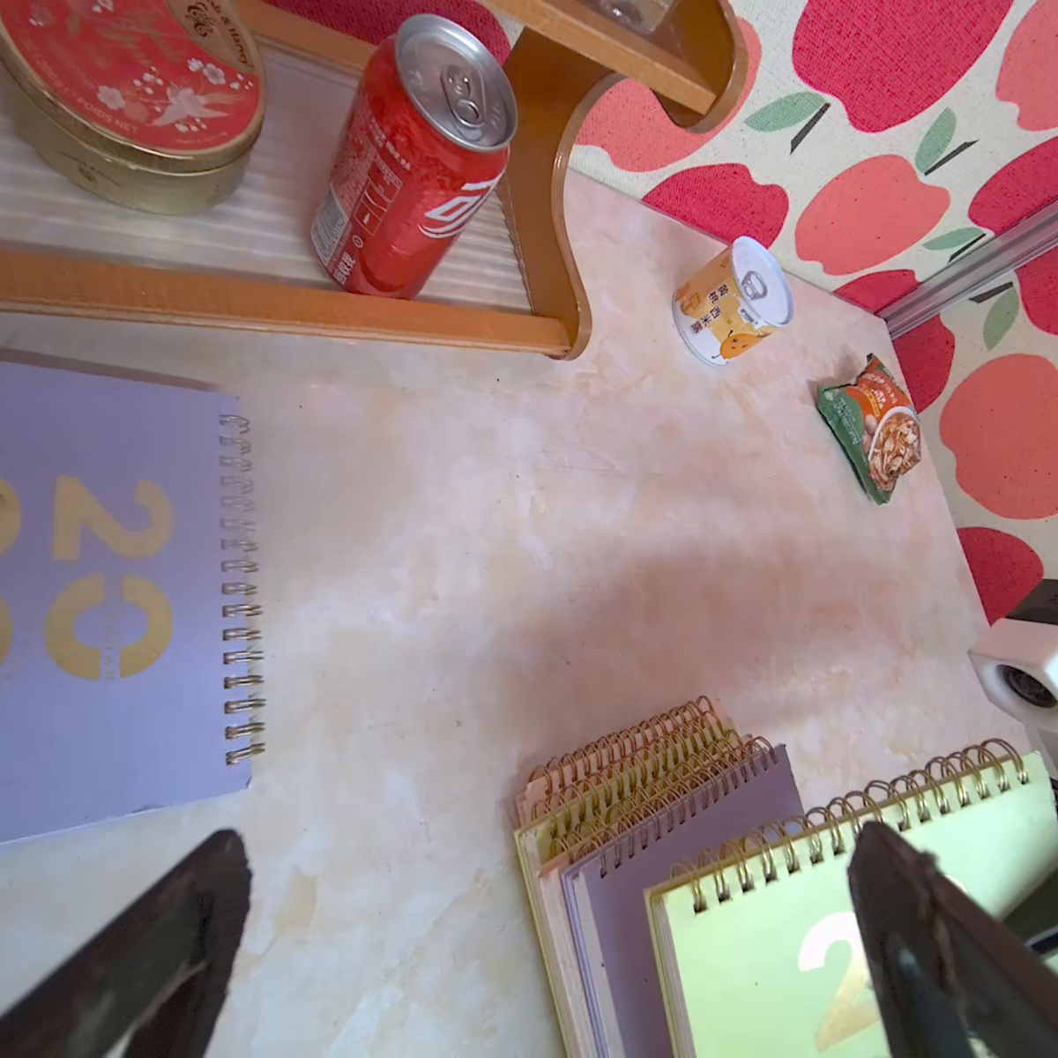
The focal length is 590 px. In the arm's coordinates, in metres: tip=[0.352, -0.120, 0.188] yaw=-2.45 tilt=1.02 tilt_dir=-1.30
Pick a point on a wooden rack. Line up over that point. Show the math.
Wooden rack: at (116, 285)
Going straight down, the gripper lands at: (289, 824)
Offset right in the picture ≈ -0.099 m
Offset up in the picture ≈ 0.180 m
Picture right, in the arm's axes = (cos(yaw), sin(yaw)) = (cos(-2.45), sin(-2.45)) = (-0.770, -0.638)
Picture up, in the arm's axes = (-sin(yaw), cos(yaw)) = (0.638, -0.770)
Move = offset right × picture right + offset up × picture up = -0.099 × (-0.770, -0.638) + 0.180 × (0.638, -0.770) = (0.191, -0.075) m
Target = tip + move = (0.352, -0.120) + (0.191, -0.075) = (0.543, -0.195) m
Length of the move = √(0.191² + (-0.075)²) = 0.205 m
Already lined up (within 0.02 m)? 0.205 ≥ 0.02, so no
